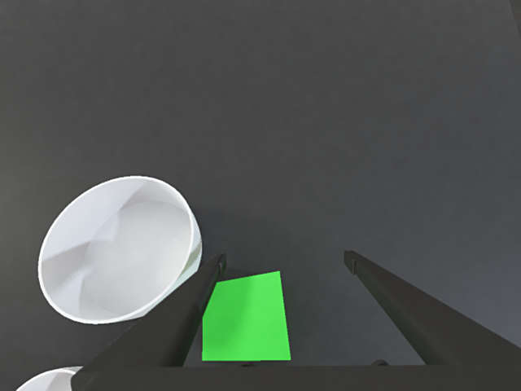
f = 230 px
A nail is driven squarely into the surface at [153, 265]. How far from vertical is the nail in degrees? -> 0 deg
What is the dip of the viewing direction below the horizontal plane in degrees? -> 64 deg
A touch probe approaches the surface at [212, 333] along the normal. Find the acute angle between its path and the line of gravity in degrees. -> 31 deg
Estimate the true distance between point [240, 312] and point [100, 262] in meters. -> 0.135 metres
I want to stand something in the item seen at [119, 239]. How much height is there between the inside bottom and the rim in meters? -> 0.041 metres
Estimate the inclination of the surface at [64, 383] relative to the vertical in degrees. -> 90 deg
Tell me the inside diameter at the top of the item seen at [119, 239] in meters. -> 0.109 metres
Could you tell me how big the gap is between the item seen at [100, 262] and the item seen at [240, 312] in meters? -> 0.011 metres
